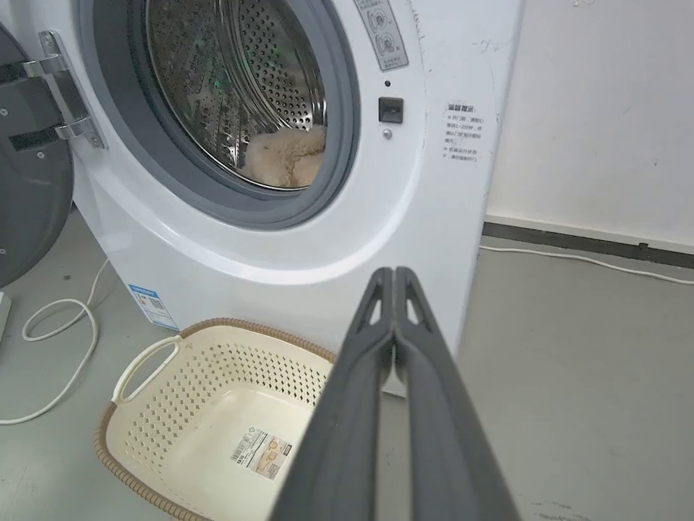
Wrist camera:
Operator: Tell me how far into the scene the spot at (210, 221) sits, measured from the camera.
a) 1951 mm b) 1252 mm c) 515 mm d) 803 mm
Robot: c
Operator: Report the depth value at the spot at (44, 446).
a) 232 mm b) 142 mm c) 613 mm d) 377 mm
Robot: c
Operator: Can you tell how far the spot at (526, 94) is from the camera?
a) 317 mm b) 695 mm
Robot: b
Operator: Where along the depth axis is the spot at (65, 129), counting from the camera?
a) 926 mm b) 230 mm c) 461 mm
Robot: c
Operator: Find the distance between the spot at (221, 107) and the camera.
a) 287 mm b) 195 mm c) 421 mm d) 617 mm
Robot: d
